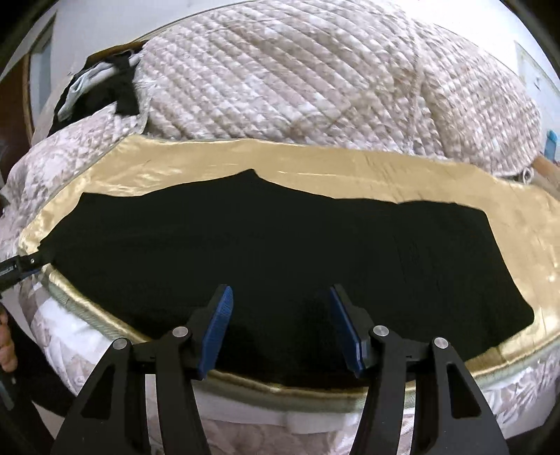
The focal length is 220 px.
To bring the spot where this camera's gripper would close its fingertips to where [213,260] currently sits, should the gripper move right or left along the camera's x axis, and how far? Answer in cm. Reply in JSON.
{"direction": "left", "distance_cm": 5.4}

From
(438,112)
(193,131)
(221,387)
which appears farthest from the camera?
(193,131)

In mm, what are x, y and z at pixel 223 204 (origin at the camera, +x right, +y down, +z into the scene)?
(-62, -34, 235)

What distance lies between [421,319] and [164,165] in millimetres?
486

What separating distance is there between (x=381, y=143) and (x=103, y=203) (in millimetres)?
627

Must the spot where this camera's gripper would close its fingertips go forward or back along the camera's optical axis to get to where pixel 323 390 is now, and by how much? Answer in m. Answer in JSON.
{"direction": "back", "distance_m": 0.032}

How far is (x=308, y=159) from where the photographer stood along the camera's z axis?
37.3cm

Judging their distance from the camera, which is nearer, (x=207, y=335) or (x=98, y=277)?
(x=207, y=335)

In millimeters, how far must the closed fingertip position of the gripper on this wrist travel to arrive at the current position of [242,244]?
70

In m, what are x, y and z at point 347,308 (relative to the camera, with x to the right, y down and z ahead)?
(0.032, 0.034, 0.092)

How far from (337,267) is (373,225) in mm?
67

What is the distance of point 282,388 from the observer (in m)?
0.10

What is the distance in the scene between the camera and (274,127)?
19.00 inches

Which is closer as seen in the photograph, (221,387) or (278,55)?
(221,387)

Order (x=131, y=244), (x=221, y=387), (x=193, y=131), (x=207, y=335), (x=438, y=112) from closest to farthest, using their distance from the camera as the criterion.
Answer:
(x=207, y=335), (x=221, y=387), (x=131, y=244), (x=438, y=112), (x=193, y=131)

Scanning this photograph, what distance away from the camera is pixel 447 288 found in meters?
0.12

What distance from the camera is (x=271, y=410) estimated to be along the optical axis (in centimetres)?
9.7

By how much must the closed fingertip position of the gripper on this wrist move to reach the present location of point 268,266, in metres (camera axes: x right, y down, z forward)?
(-0.009, -0.012, 0.035)

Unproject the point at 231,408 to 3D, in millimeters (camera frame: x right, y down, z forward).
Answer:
(-28, 105, 96)

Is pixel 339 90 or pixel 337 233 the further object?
pixel 339 90

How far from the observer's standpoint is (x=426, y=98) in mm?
355

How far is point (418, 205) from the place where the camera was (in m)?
0.21

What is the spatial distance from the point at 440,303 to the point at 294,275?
0.11 metres

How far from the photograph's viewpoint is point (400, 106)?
0.40m

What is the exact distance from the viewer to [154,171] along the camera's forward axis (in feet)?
1.23

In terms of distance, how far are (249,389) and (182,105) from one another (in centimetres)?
64.9

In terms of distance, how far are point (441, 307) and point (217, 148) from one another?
0.48 m
